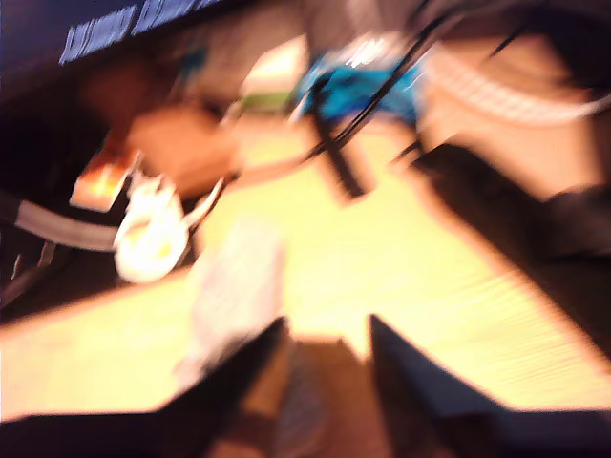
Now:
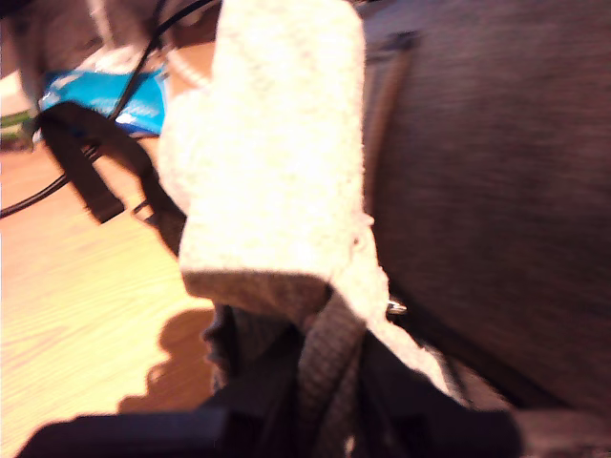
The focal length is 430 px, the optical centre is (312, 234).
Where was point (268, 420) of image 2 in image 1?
on the gripper
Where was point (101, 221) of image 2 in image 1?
[345, 200]
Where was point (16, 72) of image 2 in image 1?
[301, 38]
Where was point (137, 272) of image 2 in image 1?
[376, 260]
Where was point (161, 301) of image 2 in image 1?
[400, 298]
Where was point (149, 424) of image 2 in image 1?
on the gripper
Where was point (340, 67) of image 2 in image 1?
out of view
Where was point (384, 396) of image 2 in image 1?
on the gripper
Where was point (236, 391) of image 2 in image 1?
on the gripper
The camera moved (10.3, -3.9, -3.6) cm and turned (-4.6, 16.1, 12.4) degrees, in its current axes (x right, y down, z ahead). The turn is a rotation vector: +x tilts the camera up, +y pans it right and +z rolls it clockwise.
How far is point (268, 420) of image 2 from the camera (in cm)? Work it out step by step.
Same point in image 1: it moves with the camera, so can't triangulate
Estimated depth ≈ 7.8 cm
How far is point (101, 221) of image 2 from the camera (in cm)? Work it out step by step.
Same point in image 1: (345, 200)
Lens distortion: small
Without the rotation = (345, 200) rotated by (4.6, -16.1, -12.4) degrees = (211, 171)
Parallax in x = 211 − 101 = 110 px
Pixels from centre = 211 − 312 = -101 px
Depth = (focal length × move right − pixels from centre × move ahead) / parallax = (430 × 10.3 − (-101) × (-3.6)) / 110 = (4429 − 363.6) / 110 = 4065.4 / 110 = 37.0 cm
